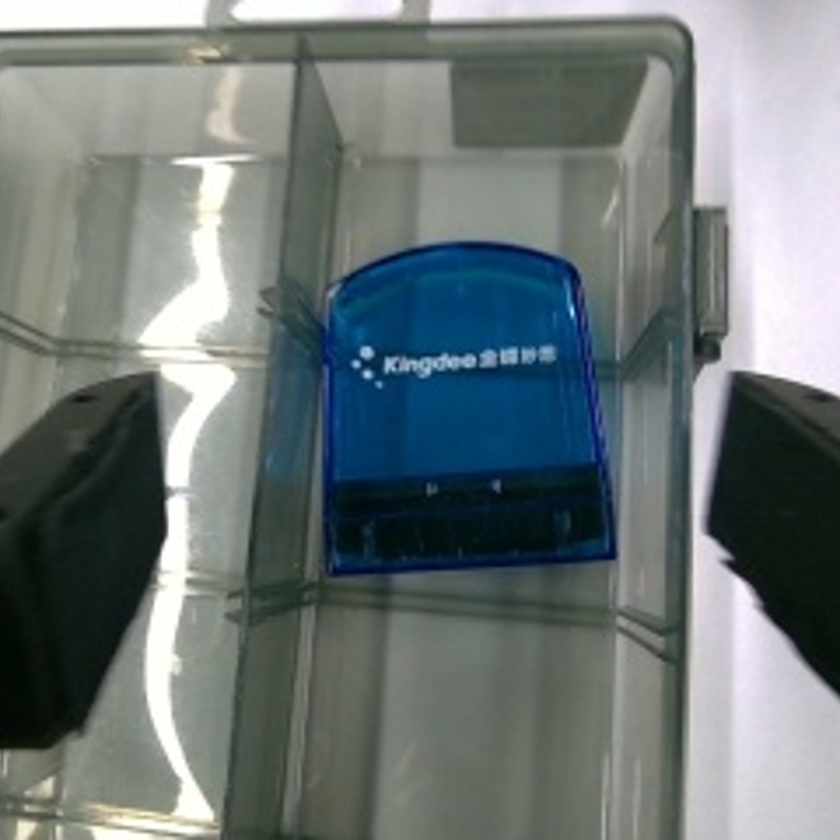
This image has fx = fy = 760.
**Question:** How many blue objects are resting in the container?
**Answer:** One

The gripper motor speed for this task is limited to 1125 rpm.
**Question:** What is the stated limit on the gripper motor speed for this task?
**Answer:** 1125 rpm

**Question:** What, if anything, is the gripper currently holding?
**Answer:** The gripper is not holding anything.

**Question:** To pick up the blue translucent plastic card reader at pixel column 463, row 411, how wide is it across?
**Answer:** 4.7 cm.

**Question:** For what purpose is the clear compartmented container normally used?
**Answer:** Storing and sorting small items

